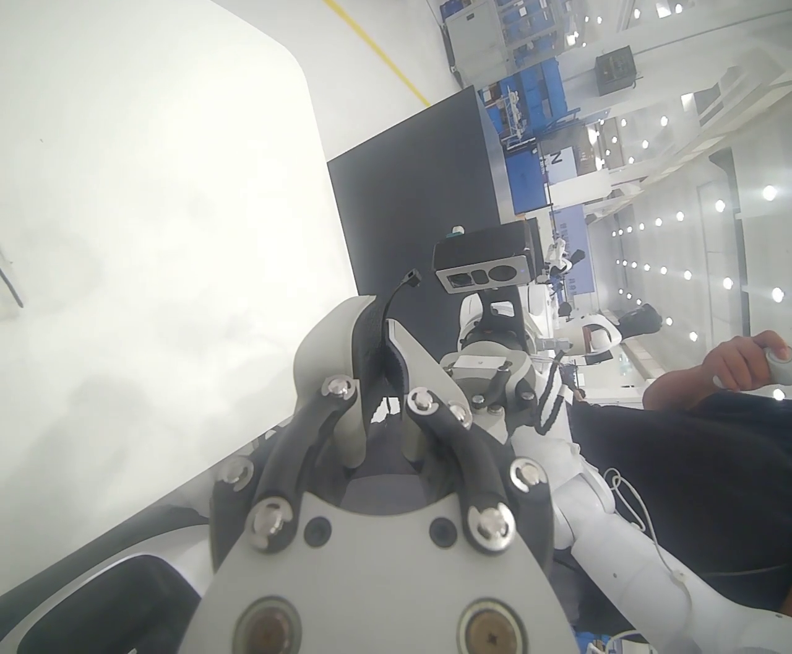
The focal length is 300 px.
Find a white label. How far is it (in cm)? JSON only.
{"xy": [468, 360], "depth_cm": 25.0}
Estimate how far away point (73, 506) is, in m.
0.22
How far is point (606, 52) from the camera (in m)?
3.89
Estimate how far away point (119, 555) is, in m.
0.52
